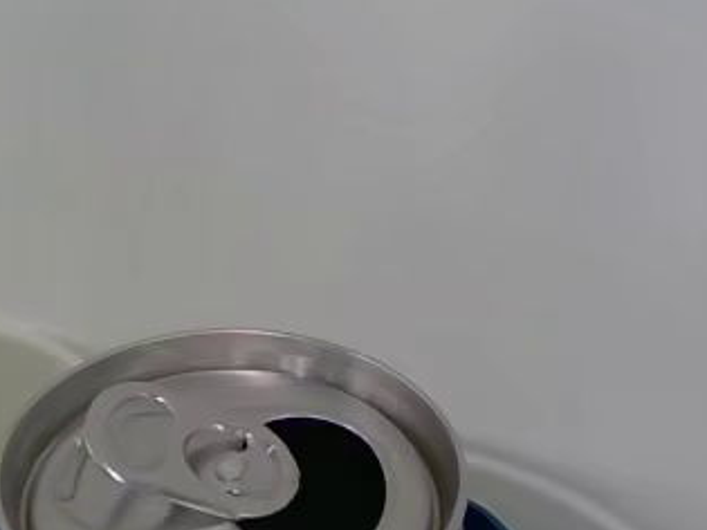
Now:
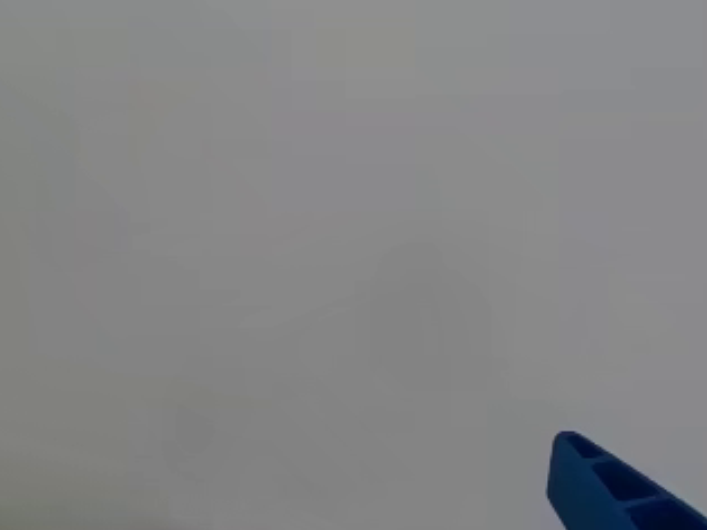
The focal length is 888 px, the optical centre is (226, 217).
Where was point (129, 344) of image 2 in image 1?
[332, 280]
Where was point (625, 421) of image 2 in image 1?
out of view
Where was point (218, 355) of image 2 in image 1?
[429, 290]
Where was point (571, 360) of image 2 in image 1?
out of view
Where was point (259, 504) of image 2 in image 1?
[474, 433]
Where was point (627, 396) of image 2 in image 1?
out of view
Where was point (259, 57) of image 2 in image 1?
out of view
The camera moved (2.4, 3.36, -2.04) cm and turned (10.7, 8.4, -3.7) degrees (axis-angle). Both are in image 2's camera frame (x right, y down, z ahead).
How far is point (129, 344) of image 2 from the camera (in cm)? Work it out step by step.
Match in image 1: (332, 280)
Lens distortion: small
Corrected for the turn = (332, 280) rotated by (-10.7, -8.4, 3.7) degrees = (192, 453)
Shift in y = 453 - 344 = 109 px
Pixels from centre = 453 - 217 = 236 px
Depth = (focal length * move down - pixels from centre * move ahead) / shift = (888 * 3.36 - 236 * (-2.04)) / 109 = (2983.68 - (-481.44)) / 109 = 3465.12 / 109 = 31.8 cm
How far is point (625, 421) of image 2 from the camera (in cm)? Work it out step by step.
Match in image 1: out of view, so can't triangulate
Depth by eye ≈ 28.7 cm
